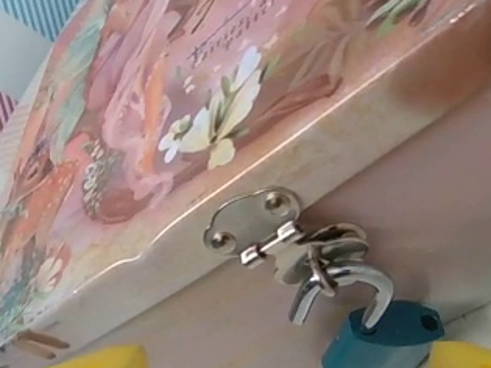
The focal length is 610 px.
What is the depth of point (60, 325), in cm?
14.9
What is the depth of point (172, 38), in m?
0.18
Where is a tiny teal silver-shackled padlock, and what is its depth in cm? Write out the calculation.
Position in the image: (379, 342)
Edges: (321, 359), (444, 329)
Size in pixels = sqrt((444 - 321)^2 + (359 - 329)^2) = 127 px
Real size: about 3.1 cm
Depth = focal length * real size / size in pixels = 610 * 3.1 / 127 = 14.9 cm
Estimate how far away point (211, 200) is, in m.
0.12
